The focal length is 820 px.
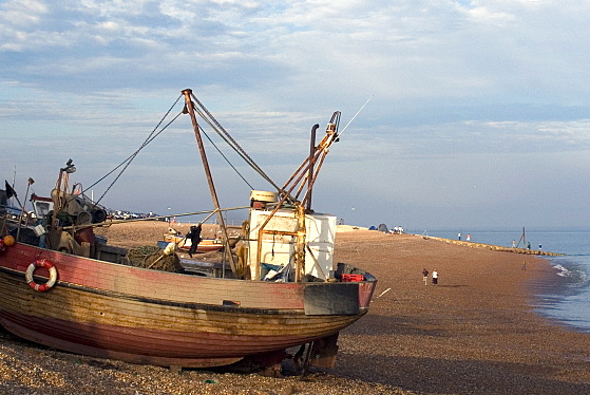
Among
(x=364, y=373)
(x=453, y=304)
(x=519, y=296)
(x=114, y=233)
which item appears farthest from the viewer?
(x=114, y=233)

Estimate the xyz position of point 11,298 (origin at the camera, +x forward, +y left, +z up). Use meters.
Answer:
(15.06, 4.97, -1.77)

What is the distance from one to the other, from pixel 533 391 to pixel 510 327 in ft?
41.0

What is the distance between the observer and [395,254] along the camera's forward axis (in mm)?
70087

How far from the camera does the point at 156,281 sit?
1462cm

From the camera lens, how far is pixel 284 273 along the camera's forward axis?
16.2 meters

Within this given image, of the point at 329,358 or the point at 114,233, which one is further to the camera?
the point at 114,233

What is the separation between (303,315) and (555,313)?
24.7 meters

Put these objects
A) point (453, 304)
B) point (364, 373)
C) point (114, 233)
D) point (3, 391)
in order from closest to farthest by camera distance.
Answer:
point (3, 391)
point (364, 373)
point (453, 304)
point (114, 233)

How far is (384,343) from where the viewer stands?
73.9 ft

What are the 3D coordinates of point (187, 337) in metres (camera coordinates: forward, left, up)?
(14.77, 1.87, -2.46)

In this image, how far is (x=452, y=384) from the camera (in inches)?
682

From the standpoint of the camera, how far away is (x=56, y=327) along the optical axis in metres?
15.0

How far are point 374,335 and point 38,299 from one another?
11662mm

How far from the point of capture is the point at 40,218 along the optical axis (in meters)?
16.8

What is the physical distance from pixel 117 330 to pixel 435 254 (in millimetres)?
60716

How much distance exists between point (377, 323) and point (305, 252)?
1151 centimetres

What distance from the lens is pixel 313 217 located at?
657 inches

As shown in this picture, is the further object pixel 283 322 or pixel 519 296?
pixel 519 296

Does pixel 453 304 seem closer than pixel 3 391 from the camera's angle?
No

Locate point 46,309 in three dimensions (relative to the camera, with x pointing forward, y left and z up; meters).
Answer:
(14.87, 4.30, -1.96)

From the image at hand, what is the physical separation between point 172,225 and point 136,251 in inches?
1869

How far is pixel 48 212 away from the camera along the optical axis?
17.5 metres
